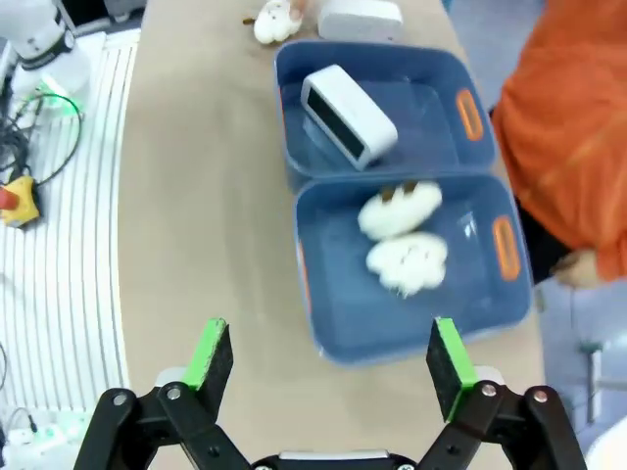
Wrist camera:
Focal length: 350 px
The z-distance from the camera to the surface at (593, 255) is 19 in.
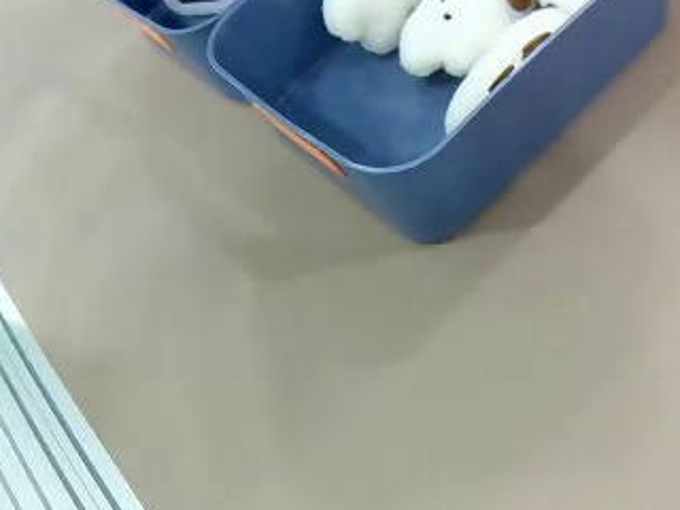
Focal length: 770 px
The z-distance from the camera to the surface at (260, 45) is 21 in.
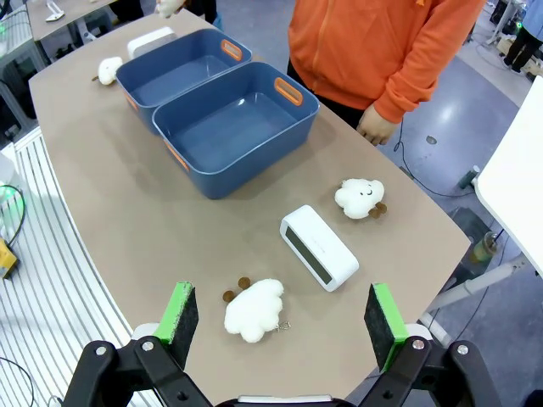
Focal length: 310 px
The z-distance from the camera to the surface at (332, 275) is 17 in.
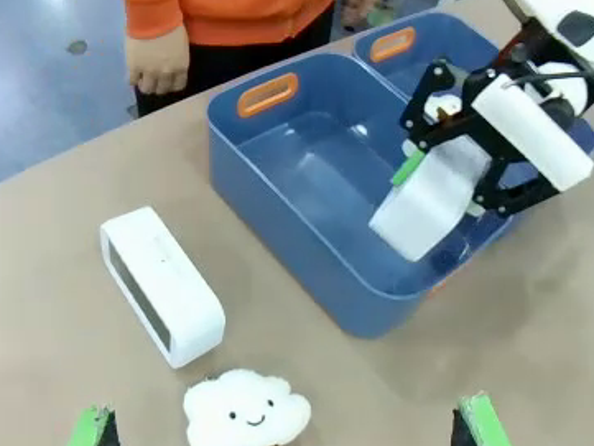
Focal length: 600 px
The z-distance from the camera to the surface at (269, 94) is 25 in.
